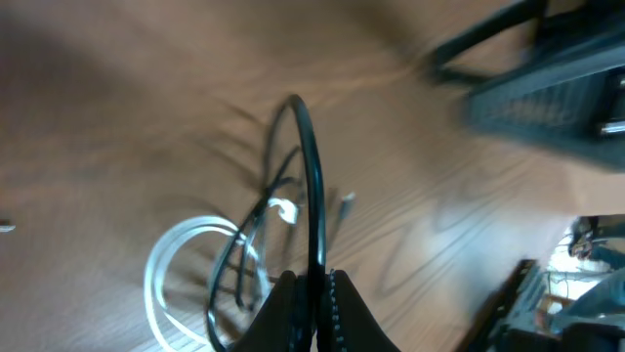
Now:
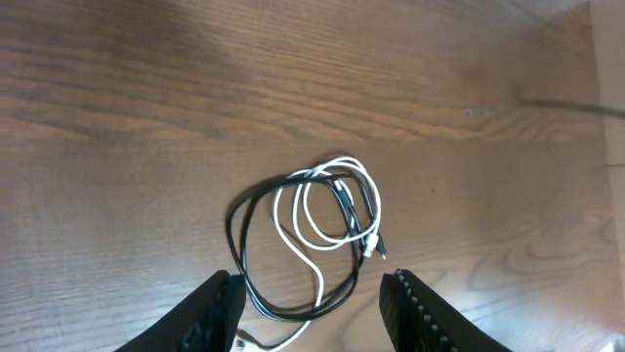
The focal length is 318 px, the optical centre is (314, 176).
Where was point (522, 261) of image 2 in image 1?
[479, 185]
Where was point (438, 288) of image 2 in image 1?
[408, 244]
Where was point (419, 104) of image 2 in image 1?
[334, 60]
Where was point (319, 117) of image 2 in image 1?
[223, 110]
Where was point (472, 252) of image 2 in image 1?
[430, 196]
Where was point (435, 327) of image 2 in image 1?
on the gripper
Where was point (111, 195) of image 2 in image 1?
out of view
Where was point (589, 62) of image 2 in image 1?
out of view
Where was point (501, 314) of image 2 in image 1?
[472, 243]
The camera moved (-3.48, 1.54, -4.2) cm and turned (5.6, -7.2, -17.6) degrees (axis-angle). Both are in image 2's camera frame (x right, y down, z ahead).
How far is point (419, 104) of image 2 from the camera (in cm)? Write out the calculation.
Same point in image 1: (334, 60)
Lens distortion: small
With the camera's turn undone = (334, 60) rotated by (-5.6, 7.2, 17.6) degrees = (402, 109)
Shift in x = 402 − 419 = -17 px
Pixels from centre = 402 − 314 = 88 px
Depth = (focal length × move right − pixels from centre × move ahead) ÷ shift = (318 × (-3.48) − 88 × (-4.2)) ÷ (-17) = (-1106.64 − (-369.6)) ÷ (-17) = -737.04 ÷ (-17) = 43.4 cm
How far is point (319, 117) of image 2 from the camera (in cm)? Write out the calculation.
Same point in image 1: (223, 110)
Lens distortion: small
With the camera's turn undone = (223, 110) rotated by (-5.6, 7.2, 17.6) degrees = (284, 125)
Shift in x = 284 − 319 = -35 px
Pixels from centre = 284 − 314 = -30 px
Depth = (focal length × move right − pixels from centre × move ahead) ÷ shift = (318 × (-3.48) − (-30) × (-4.2)) ÷ (-35) = (-1106.64 − 126) ÷ (-35) = -1232.64 ÷ (-35) = 35.2 cm
